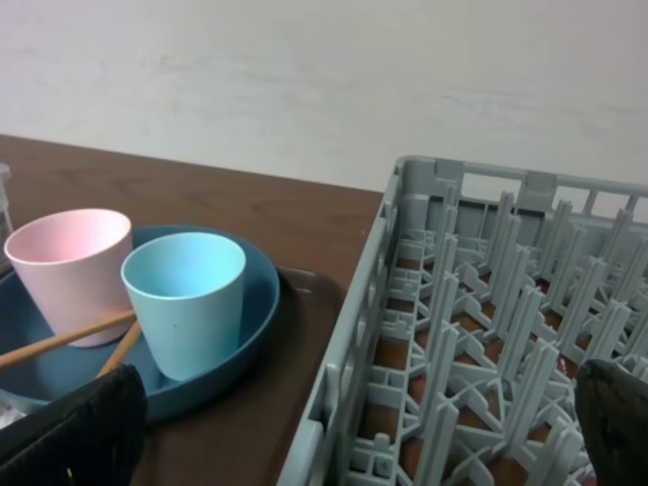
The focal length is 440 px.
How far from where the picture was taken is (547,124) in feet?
1.67

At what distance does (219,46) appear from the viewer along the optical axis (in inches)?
22.88

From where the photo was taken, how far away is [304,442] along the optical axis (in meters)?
0.17

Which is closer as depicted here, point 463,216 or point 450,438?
point 450,438

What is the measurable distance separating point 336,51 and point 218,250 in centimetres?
34.6

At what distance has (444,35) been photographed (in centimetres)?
49.7

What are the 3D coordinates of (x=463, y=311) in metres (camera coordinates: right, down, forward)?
(0.123, 0.060, 0.376)

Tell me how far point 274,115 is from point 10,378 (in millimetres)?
431

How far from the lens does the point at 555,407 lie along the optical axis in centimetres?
27.2

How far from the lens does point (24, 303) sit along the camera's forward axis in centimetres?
33.4

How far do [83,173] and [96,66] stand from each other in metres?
0.16

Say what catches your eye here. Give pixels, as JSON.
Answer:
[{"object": "rack wall", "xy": [369, 336]}]

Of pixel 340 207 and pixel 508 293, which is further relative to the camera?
pixel 340 207

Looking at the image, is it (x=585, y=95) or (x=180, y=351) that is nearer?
(x=180, y=351)

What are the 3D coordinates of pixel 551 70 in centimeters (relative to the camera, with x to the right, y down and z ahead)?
(26.0, -19.7, 48.0)

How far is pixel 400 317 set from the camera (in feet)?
1.18

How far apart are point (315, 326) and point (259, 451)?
119 mm

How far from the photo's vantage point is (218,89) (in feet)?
2.00
